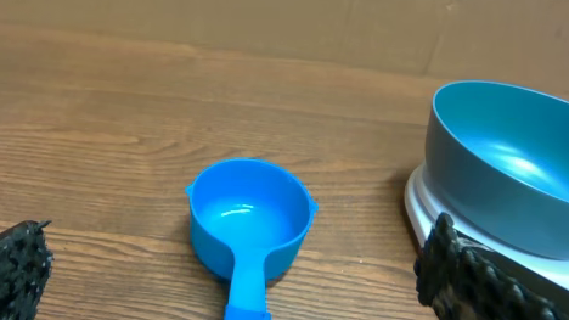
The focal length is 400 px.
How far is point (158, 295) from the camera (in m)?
0.26
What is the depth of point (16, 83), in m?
0.46
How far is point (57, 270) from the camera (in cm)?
26.1
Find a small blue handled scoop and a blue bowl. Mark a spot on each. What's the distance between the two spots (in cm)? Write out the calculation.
Small blue handled scoop: at (253, 206), depth ≈ 32.2 cm
Blue bowl: at (528, 156), depth ≈ 36.0 cm
Offset in the image plane ≈ 25.7 cm
Depth offset = 36.0 - 32.2 = 3.8 cm
Distance = sqrt(offset in the image plane^2 + depth offset^2) = sqrt(25.7^2 + 3.8^2) = 26.0 cm
